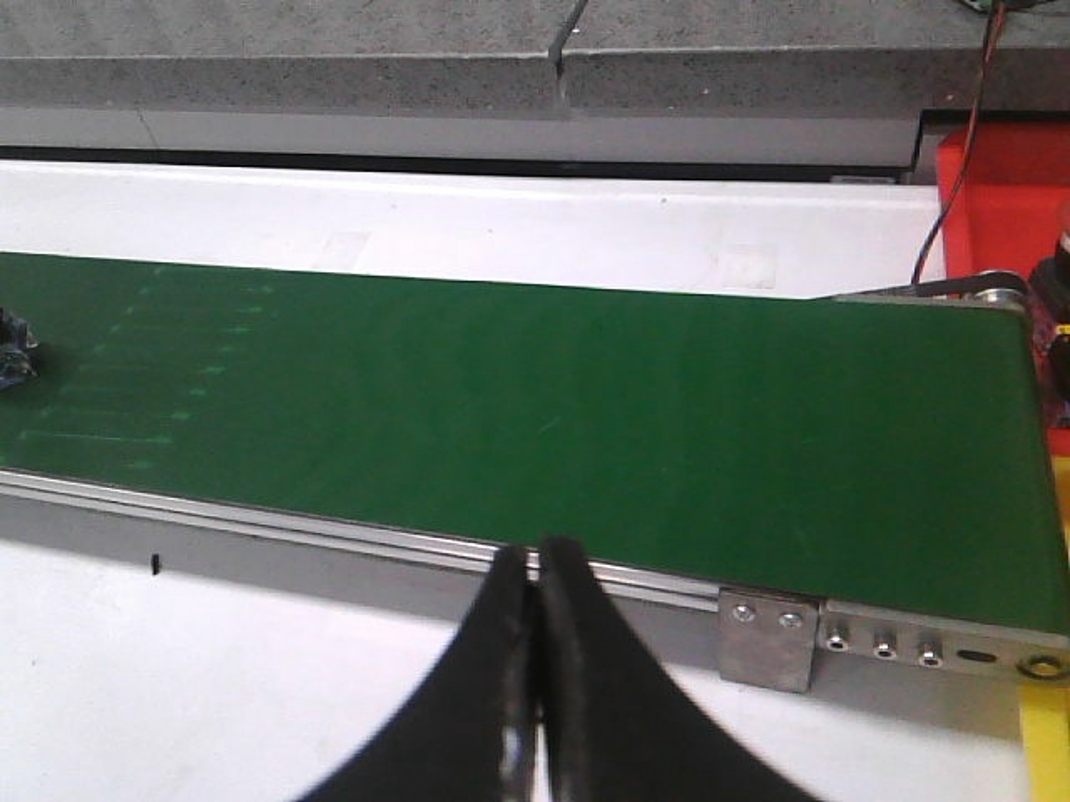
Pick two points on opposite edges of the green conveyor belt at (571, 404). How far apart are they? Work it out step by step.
Real size ≈ 48.6 cm
Edges: (34, 324), (1048, 475)
Size in pixels = sqrt((1048 - 34)^2 + (475 - 324)^2) = 1025 px
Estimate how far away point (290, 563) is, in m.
0.407
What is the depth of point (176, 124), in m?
0.669
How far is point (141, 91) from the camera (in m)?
0.642
